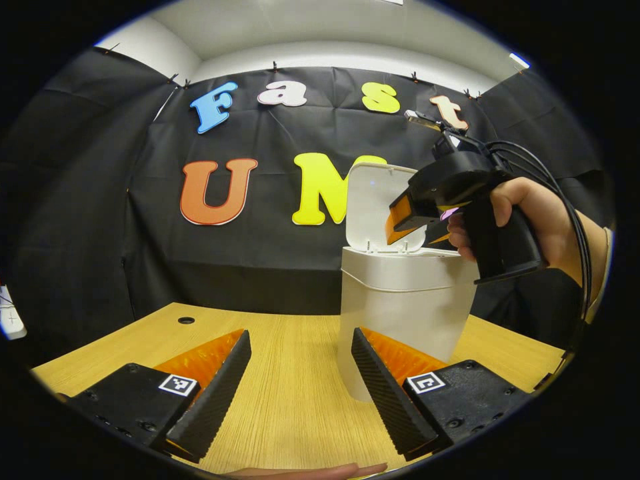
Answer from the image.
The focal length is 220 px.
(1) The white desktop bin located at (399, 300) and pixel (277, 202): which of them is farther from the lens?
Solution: Pixel (277, 202)
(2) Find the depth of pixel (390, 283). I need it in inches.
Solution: 8.6 inches
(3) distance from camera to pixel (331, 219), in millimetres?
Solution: 701 millimetres
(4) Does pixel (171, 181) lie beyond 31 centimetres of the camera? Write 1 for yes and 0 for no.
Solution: 1
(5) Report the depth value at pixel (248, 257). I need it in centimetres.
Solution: 65.5 centimetres
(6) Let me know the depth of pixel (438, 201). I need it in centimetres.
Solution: 18.3 centimetres
